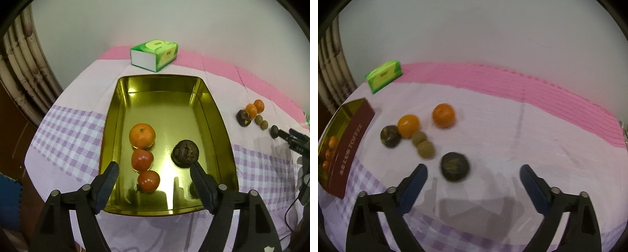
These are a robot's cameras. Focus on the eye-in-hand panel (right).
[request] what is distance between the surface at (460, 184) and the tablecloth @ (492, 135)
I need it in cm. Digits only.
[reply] 8.8
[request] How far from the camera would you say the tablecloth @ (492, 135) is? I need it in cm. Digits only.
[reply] 18.3
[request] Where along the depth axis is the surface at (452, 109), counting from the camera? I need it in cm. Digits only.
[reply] 18.3
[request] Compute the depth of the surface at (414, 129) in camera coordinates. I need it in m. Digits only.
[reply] 0.173
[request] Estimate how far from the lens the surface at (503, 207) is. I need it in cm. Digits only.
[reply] 12.0
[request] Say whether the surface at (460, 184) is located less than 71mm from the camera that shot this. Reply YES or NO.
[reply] NO
